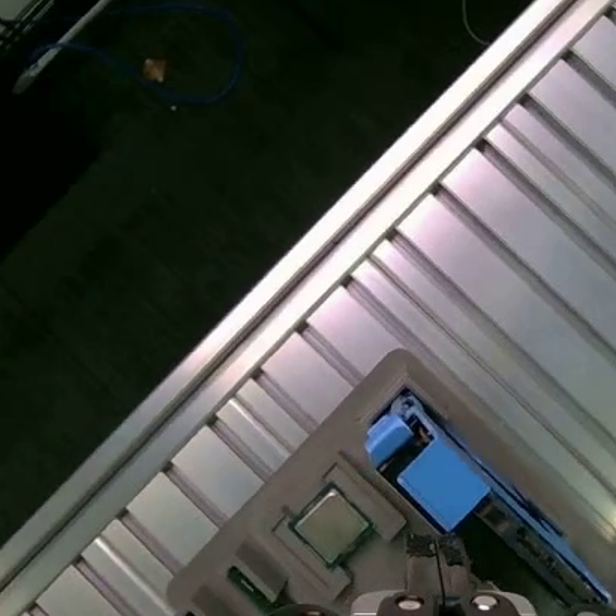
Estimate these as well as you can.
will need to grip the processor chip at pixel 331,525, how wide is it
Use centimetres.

Probably around 3.5 cm.

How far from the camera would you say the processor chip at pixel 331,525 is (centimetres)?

Its depth is about 33.9 cm.

